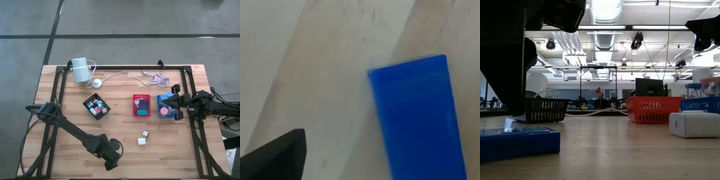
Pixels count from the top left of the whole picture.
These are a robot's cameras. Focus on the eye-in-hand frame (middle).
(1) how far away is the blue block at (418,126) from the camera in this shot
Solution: 12.5 cm
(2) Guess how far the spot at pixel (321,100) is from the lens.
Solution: 13.3 cm
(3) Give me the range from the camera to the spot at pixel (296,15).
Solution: 12.6 cm
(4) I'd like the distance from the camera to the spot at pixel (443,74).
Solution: 12.3 cm
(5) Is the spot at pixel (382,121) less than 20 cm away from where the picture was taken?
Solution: Yes
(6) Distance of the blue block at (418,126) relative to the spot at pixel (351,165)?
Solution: 3.9 cm
